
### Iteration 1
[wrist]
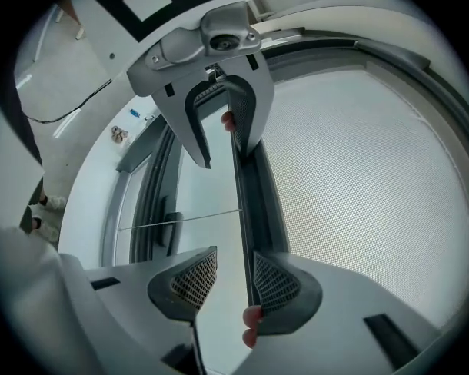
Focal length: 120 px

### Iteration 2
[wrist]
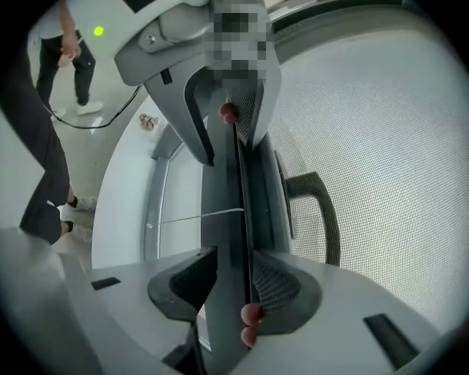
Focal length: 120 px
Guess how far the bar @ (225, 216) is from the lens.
Roughly 125 mm.
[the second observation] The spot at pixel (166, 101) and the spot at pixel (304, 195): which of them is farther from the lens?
The spot at pixel (304, 195).
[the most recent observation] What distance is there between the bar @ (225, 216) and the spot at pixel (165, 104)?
Roughly 118 mm.
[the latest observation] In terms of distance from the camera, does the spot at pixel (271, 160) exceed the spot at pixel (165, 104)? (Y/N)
Y.
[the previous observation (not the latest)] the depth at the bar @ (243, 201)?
Roughly 121 mm.
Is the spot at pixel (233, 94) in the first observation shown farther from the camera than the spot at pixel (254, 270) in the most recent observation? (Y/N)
Y.
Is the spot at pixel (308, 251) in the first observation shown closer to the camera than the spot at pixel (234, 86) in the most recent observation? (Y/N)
N.
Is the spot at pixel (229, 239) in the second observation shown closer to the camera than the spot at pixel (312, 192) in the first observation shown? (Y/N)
Y.
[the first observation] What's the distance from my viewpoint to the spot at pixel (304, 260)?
Roughly 64 mm.
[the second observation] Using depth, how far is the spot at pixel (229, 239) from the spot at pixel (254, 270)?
Roughly 41 mm.
